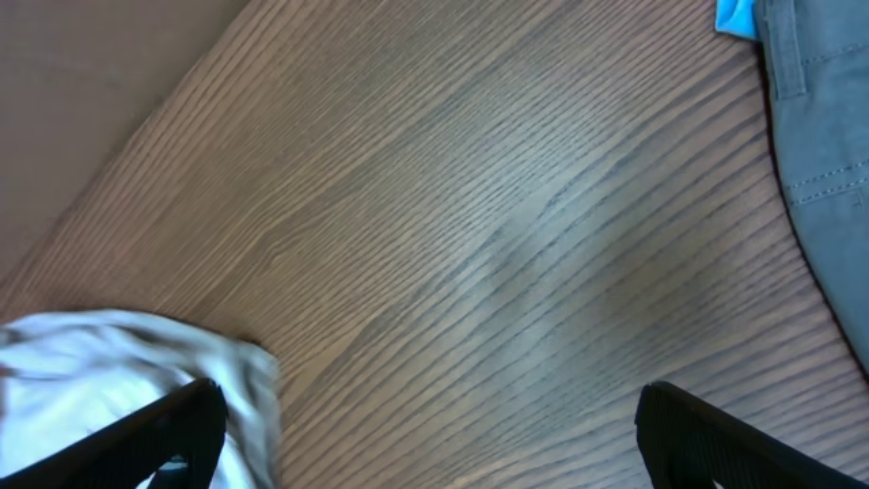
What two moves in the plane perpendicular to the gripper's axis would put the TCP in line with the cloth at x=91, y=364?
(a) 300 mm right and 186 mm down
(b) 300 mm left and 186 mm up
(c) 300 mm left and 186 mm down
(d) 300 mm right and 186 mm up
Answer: c
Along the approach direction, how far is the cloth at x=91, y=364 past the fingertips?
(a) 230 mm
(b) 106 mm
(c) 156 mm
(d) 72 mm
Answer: a
